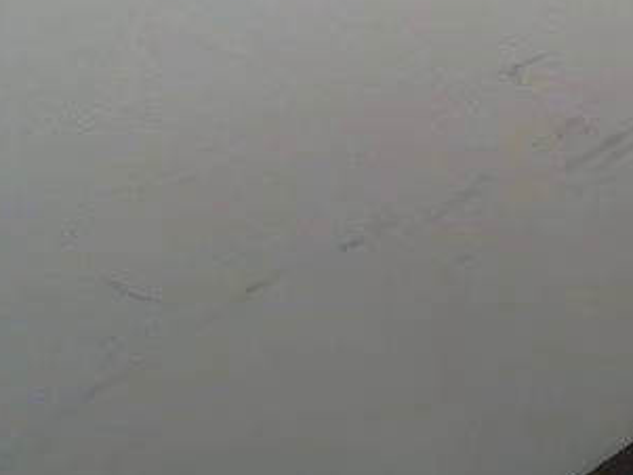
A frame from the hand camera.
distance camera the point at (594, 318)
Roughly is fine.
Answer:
41 centimeters
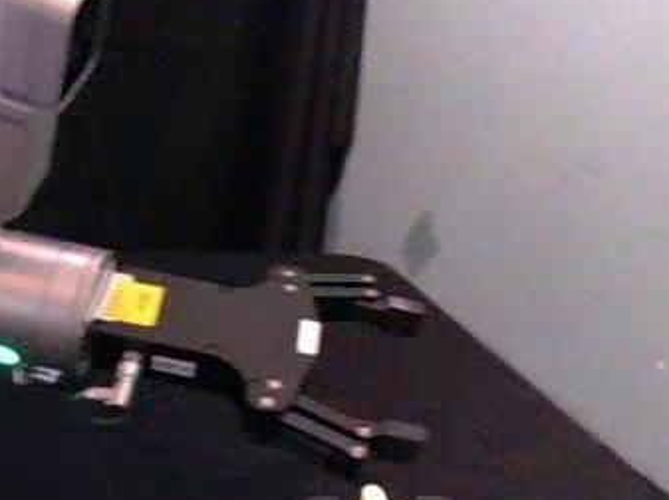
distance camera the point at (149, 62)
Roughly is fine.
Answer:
90 centimeters
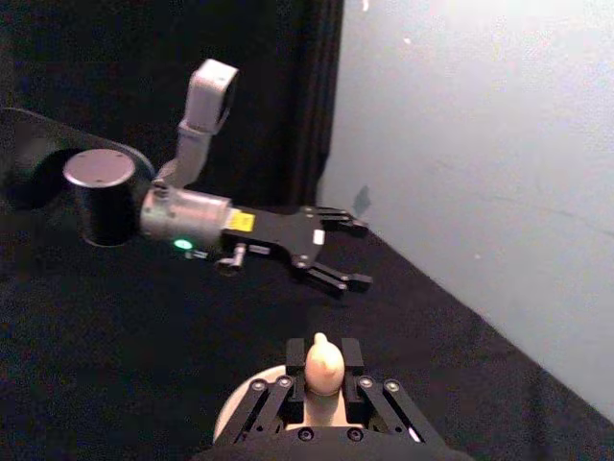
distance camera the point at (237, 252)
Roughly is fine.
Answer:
36 centimeters
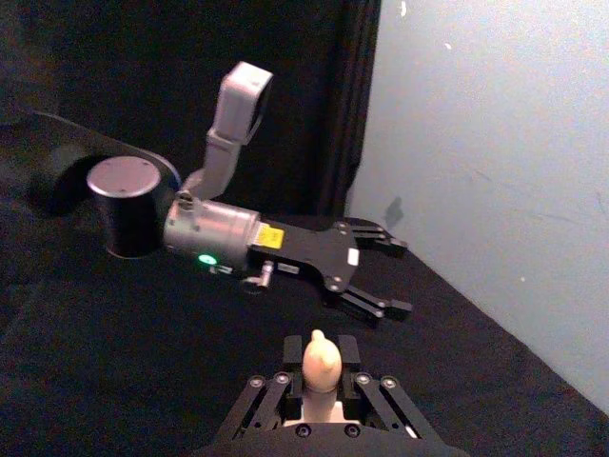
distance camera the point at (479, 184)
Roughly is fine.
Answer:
58 centimeters
